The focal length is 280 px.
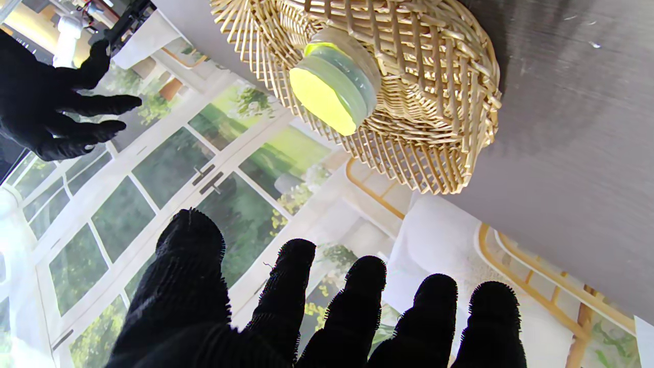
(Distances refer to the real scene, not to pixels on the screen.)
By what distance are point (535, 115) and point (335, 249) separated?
398 mm

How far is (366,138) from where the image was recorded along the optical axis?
336mm

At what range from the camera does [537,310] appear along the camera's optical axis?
393 millimetres

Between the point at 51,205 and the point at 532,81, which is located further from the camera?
the point at 51,205

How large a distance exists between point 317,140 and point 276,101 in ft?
0.621

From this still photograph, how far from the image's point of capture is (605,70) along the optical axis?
5.87 inches

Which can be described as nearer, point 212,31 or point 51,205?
point 212,31

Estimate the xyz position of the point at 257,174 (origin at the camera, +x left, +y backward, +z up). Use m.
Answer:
(0.152, -0.681, 0.050)

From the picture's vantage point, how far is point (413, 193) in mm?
529

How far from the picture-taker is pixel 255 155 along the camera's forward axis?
0.707 metres

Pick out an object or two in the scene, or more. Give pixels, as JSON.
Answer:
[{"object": "round wicker storage basket", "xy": [450, 102]}]

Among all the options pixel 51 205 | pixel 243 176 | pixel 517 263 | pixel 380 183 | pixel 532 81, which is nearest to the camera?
pixel 532 81

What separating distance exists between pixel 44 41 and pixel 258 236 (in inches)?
87.68

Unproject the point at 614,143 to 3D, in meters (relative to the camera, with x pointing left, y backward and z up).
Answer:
(-0.194, -0.181, 0.034)

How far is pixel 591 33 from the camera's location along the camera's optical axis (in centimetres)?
14.0

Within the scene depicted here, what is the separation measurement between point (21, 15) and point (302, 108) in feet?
7.954

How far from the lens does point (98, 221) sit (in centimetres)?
79.7

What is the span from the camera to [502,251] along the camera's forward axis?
428mm
